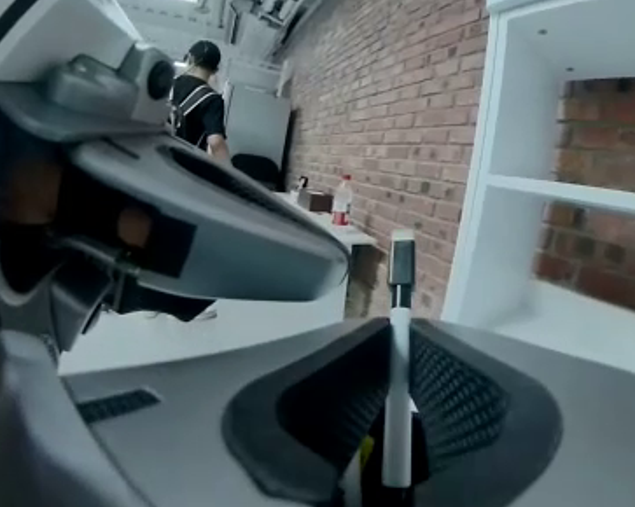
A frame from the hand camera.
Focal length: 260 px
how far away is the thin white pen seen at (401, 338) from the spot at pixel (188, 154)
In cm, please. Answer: About 12.5 cm.
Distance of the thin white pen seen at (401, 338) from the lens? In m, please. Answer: About 0.115 m.
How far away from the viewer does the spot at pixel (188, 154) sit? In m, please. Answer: About 0.116 m.
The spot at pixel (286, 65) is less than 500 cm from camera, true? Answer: Yes.
